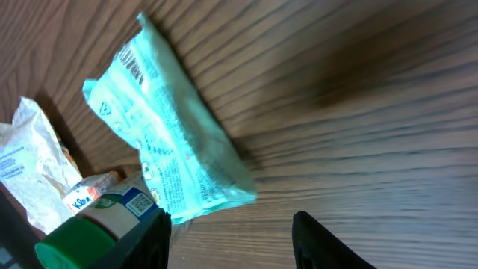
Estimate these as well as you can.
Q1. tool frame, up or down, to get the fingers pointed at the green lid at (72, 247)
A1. down

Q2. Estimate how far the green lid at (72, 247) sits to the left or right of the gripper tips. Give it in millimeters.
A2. left 93

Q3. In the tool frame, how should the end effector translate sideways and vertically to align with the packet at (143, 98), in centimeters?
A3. left 5.4; up 3.1

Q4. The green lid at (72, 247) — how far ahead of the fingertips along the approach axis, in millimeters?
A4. 24

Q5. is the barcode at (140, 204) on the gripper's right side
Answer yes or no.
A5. No

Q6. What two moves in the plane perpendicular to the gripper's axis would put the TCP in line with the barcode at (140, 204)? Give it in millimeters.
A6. left 68; down 43

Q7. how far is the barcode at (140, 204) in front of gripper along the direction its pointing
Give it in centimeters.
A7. 6.0

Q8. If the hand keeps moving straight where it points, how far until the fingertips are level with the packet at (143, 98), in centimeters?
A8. 6.4

